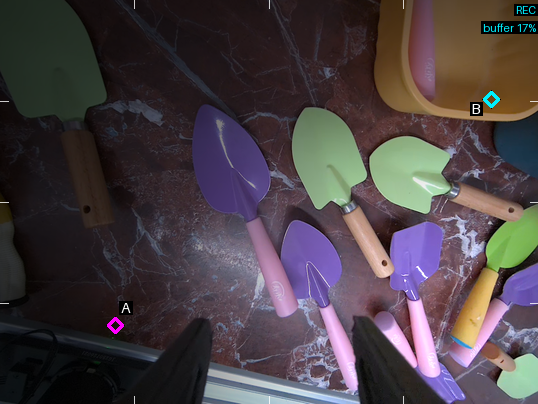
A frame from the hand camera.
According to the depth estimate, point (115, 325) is 0.262 m from the camera.
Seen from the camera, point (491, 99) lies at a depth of 0.230 m.
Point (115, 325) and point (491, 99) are 0.472 m apart.
